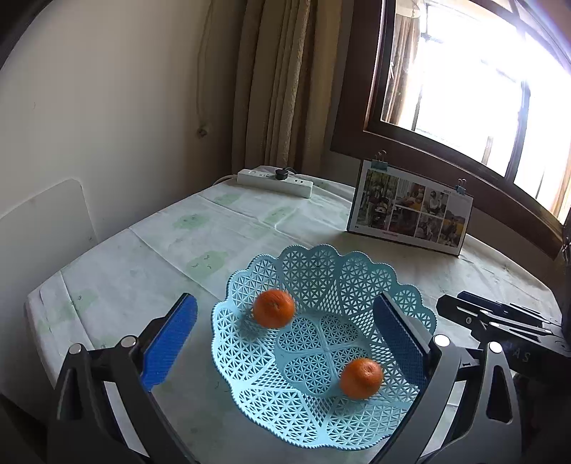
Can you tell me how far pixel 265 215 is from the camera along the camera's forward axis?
1.371 ft

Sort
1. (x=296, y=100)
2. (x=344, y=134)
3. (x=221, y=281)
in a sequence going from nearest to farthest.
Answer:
(x=221, y=281), (x=296, y=100), (x=344, y=134)

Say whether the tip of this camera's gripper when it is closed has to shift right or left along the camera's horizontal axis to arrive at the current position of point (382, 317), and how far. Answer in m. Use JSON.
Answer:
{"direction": "right", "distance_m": 0.050}

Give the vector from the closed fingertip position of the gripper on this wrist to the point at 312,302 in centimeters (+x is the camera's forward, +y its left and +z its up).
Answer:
(11.9, -3.4, -4.5)

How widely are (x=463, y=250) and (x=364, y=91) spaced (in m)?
0.64

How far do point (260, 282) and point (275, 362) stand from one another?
0.280 feet

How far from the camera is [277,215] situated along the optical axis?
0.42m

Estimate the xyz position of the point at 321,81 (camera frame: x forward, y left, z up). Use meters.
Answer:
(0.624, -0.132, 0.530)

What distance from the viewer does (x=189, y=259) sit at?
28.9 centimetres

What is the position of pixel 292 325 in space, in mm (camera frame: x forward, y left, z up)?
(224, -9, -99)

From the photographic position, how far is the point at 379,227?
400 mm

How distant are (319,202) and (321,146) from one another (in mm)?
385

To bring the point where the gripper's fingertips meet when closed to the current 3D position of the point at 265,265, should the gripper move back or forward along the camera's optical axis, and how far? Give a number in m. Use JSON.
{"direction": "forward", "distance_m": 0.103}

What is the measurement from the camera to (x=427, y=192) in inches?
14.59

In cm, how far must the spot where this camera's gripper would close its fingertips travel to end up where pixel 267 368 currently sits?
9.9

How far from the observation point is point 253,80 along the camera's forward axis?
0.67 m

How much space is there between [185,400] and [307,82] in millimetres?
867

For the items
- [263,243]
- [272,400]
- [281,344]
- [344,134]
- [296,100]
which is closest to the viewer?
[272,400]

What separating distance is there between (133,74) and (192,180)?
1.511 ft

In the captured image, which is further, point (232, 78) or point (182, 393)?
point (232, 78)

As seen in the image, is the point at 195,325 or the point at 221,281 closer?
the point at 195,325

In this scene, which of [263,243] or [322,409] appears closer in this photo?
[322,409]

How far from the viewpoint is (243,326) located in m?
0.19

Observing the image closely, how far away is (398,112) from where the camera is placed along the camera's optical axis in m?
0.79

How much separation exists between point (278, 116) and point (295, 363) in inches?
29.28

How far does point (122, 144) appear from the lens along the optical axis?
0.46 m

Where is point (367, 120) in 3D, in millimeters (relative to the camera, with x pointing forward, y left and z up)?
(754, -340, 460)
